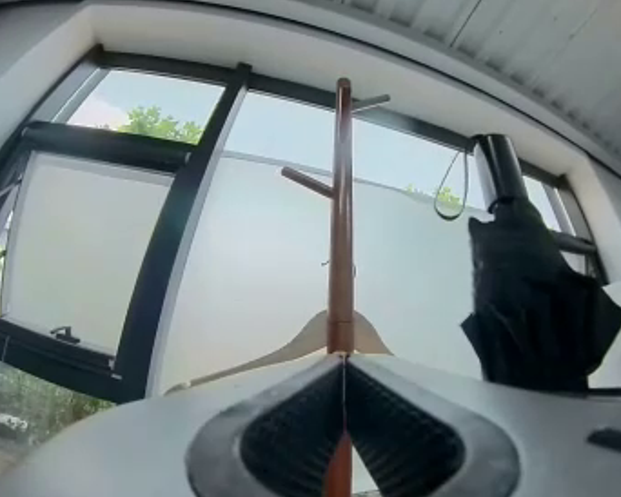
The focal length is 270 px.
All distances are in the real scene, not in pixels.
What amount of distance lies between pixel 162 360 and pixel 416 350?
887mm

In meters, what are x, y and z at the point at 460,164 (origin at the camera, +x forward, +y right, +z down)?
(1.506, 0.936, -0.519)

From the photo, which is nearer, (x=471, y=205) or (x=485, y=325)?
(x=485, y=325)

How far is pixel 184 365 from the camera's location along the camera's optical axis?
81.3cm

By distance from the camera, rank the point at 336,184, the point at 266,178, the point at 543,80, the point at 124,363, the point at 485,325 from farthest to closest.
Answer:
the point at 543,80 > the point at 266,178 > the point at 124,363 > the point at 336,184 > the point at 485,325

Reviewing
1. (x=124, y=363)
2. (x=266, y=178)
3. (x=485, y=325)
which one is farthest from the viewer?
(x=266, y=178)

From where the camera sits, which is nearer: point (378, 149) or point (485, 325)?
point (485, 325)

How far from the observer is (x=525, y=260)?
136 mm

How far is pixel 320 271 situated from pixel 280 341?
11.69 inches

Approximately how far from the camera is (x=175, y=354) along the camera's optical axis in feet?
2.684

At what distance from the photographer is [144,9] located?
0.993 metres

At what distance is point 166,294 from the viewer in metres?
0.800

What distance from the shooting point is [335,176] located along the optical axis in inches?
16.21

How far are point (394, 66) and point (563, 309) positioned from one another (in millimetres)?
1512

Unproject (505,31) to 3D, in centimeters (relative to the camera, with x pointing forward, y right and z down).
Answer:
(107.8, 114.1, -127.1)

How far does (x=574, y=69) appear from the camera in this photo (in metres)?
1.132

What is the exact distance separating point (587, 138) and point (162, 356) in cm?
296.7

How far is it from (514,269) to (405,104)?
1.612 meters

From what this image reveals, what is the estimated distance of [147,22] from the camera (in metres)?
1.060

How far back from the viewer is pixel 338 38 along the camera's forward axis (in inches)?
45.80

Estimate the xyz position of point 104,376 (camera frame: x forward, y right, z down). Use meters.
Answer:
(0.677, -0.593, 0.378)

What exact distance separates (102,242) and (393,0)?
5.947ft

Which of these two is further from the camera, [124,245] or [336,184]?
[124,245]
